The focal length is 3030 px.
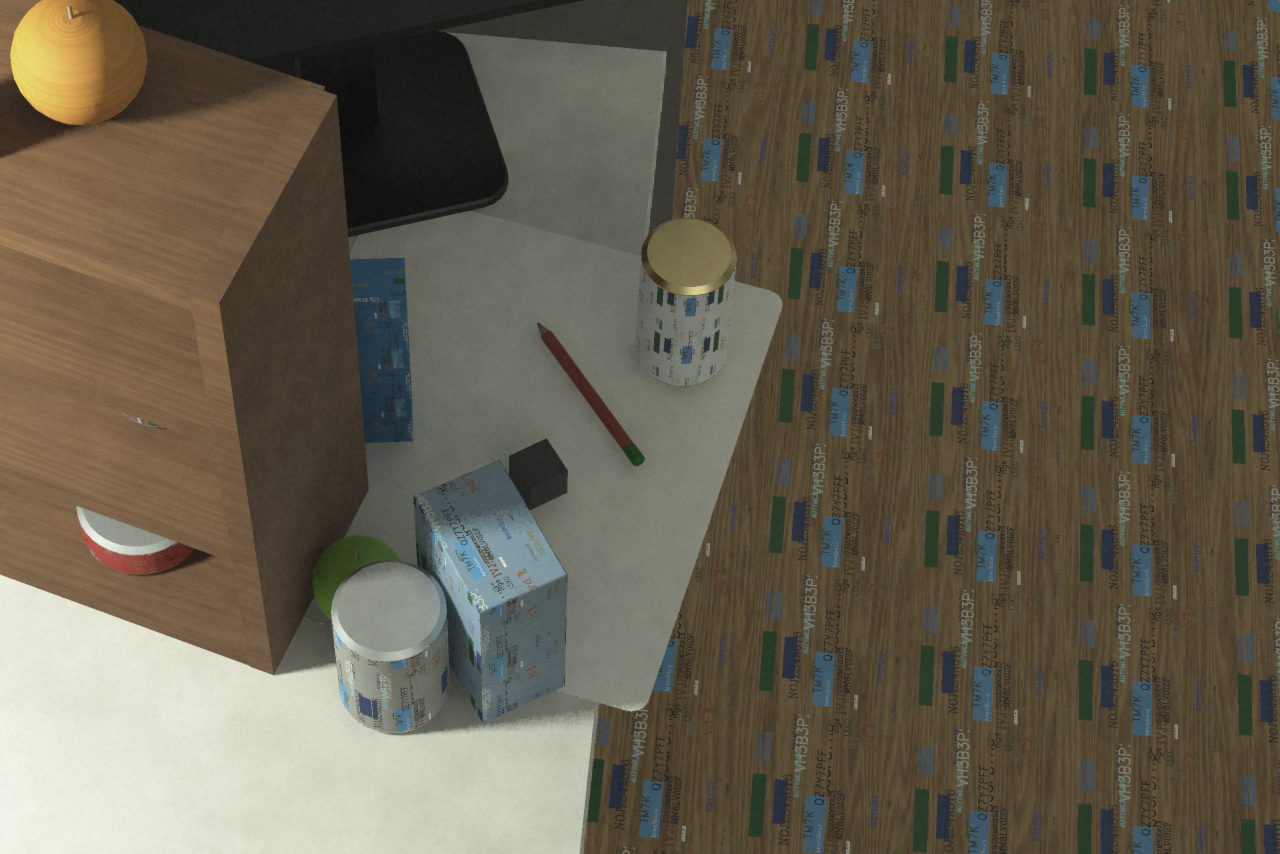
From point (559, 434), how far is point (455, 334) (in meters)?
0.113

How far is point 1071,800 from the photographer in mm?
3050

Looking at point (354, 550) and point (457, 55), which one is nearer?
point (354, 550)

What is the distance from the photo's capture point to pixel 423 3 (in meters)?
2.161

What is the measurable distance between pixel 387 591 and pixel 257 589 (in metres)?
0.083

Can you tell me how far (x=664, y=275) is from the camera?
2072mm

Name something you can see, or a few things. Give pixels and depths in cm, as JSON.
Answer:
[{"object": "can", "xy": [391, 645], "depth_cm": 192.5}, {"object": "pencil", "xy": [591, 396], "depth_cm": 215.2}]

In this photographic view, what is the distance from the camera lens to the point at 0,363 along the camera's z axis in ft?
5.968

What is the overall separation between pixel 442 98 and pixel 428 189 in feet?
0.284

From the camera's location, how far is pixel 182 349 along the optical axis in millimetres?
1816

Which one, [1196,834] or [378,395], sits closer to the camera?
[378,395]

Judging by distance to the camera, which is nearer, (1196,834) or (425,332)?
(425,332)

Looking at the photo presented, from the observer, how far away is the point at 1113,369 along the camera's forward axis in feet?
10.936

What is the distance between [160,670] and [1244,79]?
1930mm

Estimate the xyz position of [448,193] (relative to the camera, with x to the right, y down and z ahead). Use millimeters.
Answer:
(-142, -173, 2244)

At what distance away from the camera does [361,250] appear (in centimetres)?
222.5

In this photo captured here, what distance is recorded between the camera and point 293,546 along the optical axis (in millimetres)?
1976

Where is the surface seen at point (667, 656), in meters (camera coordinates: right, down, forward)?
(0.028, 0.237, 3.123)
